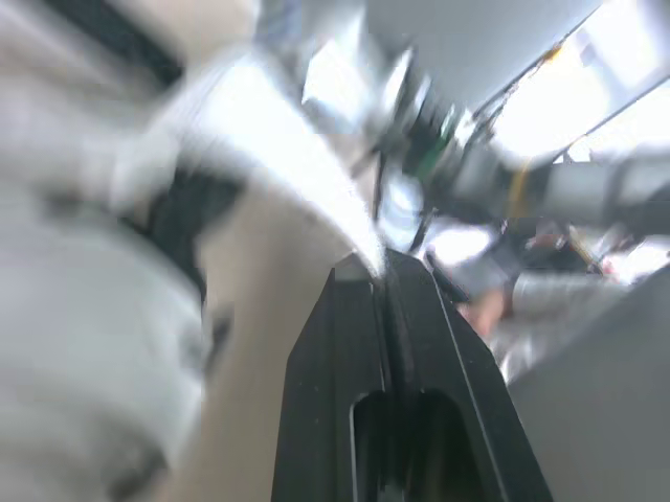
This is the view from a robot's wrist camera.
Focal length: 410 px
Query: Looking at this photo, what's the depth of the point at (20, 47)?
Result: 21.6 cm
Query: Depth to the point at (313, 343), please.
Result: 6.4 cm
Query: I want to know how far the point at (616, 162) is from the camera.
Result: 32.3 cm
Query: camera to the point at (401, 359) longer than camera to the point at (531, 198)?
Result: no
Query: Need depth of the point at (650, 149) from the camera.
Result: 31.5 cm
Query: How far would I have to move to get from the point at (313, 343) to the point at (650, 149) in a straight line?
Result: 36.2 cm
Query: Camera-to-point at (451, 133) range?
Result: 33.3 cm
